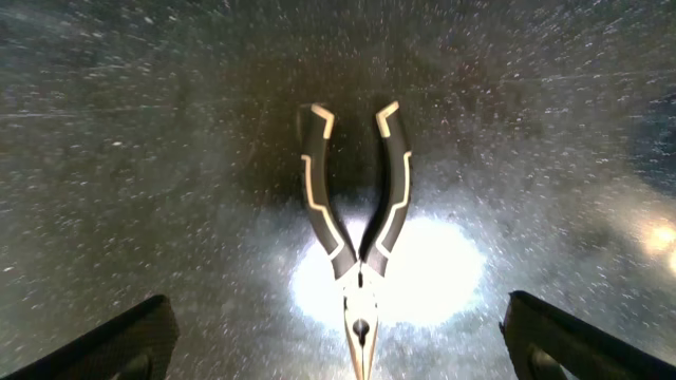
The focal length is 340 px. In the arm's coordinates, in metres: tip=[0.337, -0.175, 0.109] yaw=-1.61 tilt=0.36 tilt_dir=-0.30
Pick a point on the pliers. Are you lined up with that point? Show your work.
Pliers: at (357, 268)
Going straight down, the gripper lands at: (326, 239)
Error right in the picture ≈ 0.018 m
Error up in the picture ≈ -0.021 m
Picture right, in the arm's axes = (cos(yaw), sin(yaw)) = (cos(-1.61), sin(-1.61)) = (-0.039, -0.999)
Picture up, in the arm's axes = (-sin(yaw), cos(yaw)) = (0.999, -0.039)
Move = error right × picture right + error up × picture up = 0.018 × (-0.039, -0.999) + (-0.021) × (0.999, -0.039) = (-0.022, -0.017) m
New position = tip + move = (0.337, -0.175) + (-0.022, -0.017) = (0.315, -0.192) m
Distance to move = √((-0.022)² + (-0.017)²) = 0.028 m
Lined up (within 0.02 m)? 0.028 ≥ 0.02, so no
